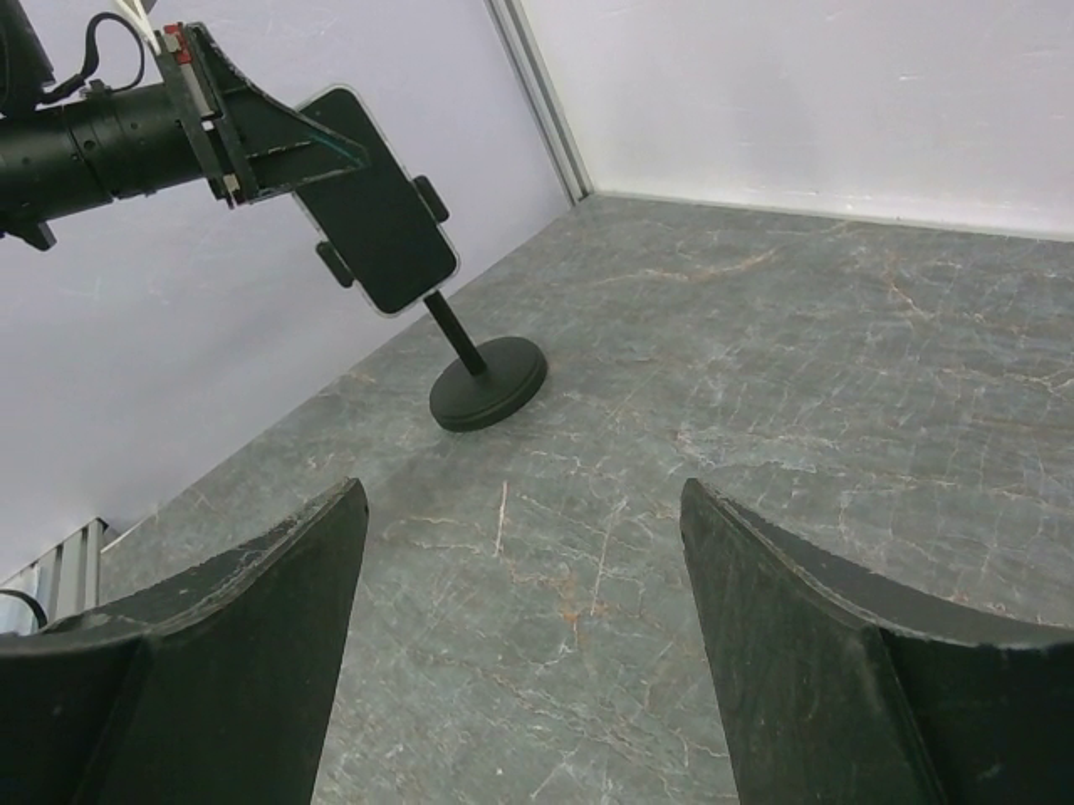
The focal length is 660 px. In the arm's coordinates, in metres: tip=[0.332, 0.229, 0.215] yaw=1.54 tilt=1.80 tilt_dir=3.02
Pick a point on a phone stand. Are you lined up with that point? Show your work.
Phone stand: at (487, 394)
Spot straight below the gripper: below the image
Offset right in the image ≈ -0.113 m
Offset up in the image ≈ 0.348 m
Image right, in the arm's axes = (cos(yaw), sin(yaw)) = (cos(1.54), sin(1.54)) = (0.031, 1.000)
Image up, in the arm's axes = (-sin(yaw), cos(yaw)) = (-1.000, 0.031)
Move = offset right × image right + offset up × image up = -0.113 × (0.031, 1.000) + 0.348 × (-1.000, 0.031) = (-0.352, -0.102) m
New position = tip + move = (0.332, 0.229) + (-0.352, -0.102) = (-0.020, 0.127) m
Length of the move = √((-0.352)² + (-0.102)²) = 0.366 m
Lined up (within 0.02 m)? 0.366 ≥ 0.02, so no
